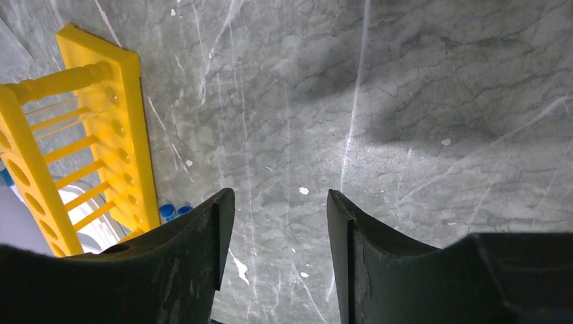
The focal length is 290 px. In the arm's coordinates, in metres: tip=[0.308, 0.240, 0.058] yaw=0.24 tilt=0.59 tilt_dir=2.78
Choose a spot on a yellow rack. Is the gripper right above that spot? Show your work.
Yellow rack: at (102, 73)
Where the gripper would land: (320, 154)
Offset right in the picture ~ -0.169 m
Offset up in the picture ~ 0.037 m
Picture right, in the arm's axes = (cos(yaw), sin(yaw)) = (cos(0.24), sin(0.24)) = (0.971, 0.238)
Picture up, in the arm's axes = (-sin(yaw), cos(yaw)) = (-0.238, 0.971)
Move = offset right * picture right + offset up * picture up = -0.169 * (0.971, 0.238) + 0.037 * (-0.238, 0.971) = (-0.173, -0.004) m
New position = tip + move = (0.308, 0.240) + (-0.173, -0.004) = (0.135, 0.236) m
Length of the move = sqrt((-0.173)**2 + (-0.004)**2) = 0.173 m
Lined up (within 0.02 m)? 0.173 >= 0.02, so no
